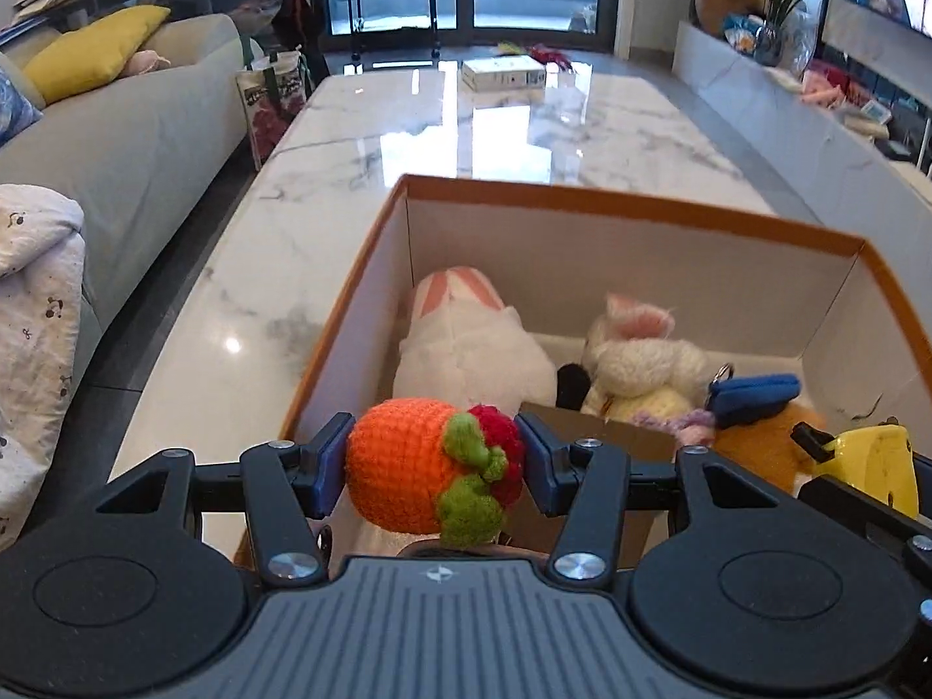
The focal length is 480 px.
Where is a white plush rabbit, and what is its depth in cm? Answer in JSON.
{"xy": [471, 346], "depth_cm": 20.1}
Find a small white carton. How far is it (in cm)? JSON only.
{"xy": [504, 72], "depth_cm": 60.5}
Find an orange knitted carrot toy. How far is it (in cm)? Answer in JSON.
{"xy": [406, 470], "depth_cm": 10.6}
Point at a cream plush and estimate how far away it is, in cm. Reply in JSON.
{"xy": [641, 359], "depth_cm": 18.2}
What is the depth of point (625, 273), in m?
0.238
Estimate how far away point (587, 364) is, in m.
0.212
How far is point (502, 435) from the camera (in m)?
0.113
